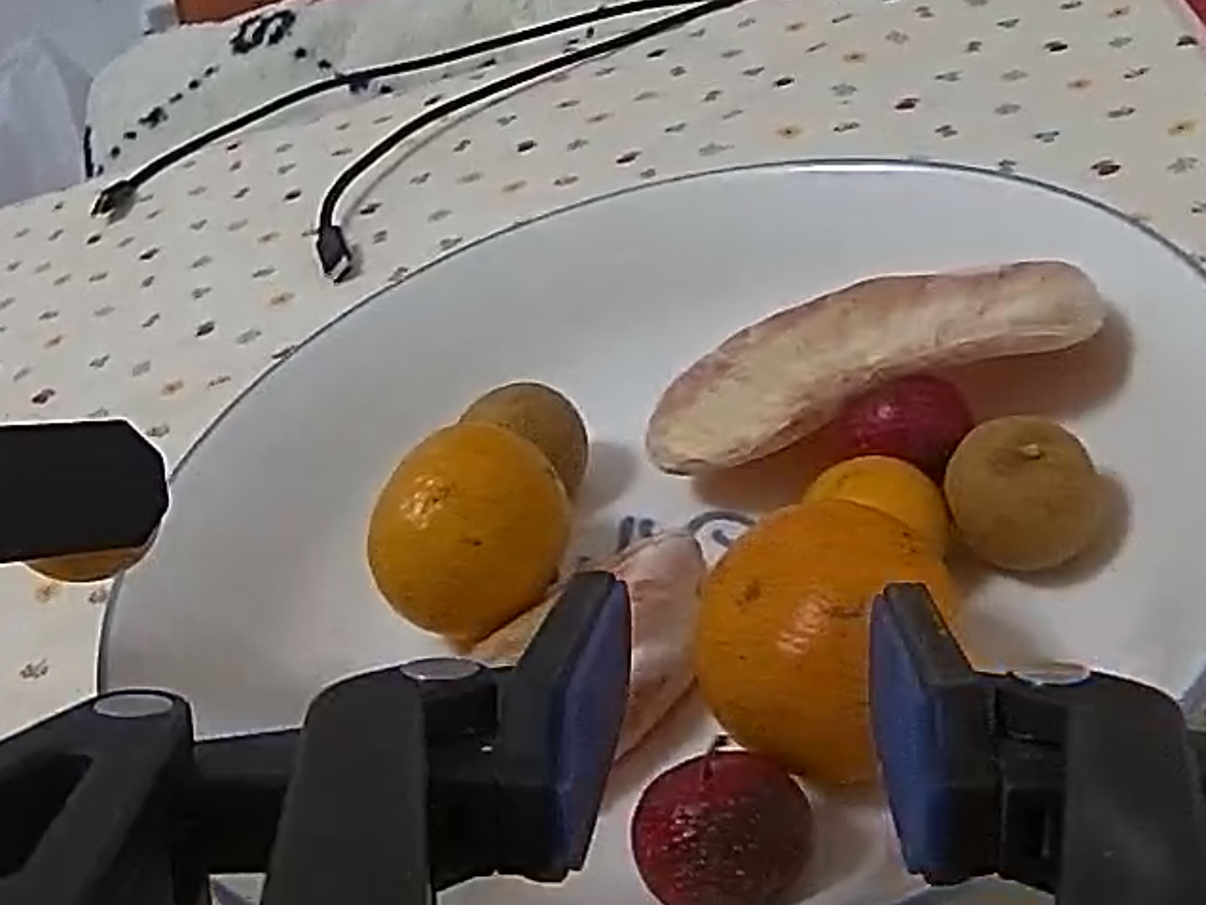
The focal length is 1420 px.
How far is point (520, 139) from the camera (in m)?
0.48
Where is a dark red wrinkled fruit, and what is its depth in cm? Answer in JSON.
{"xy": [719, 828], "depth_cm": 18.7}
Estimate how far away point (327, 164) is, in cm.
50.9
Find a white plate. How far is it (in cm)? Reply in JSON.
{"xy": [255, 606], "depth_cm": 25.6}
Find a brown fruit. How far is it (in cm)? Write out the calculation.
Location: (1024, 494)
Edges: (988, 422), (1059, 565)
Size in the image = √((1059 - 988)² + (565 - 422)²) = 160 px
True size ≈ 2.7 cm
Depth = focal length × true size / size in the image = 1420 × 2.7 / 160 = 24.0 cm
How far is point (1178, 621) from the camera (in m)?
0.19
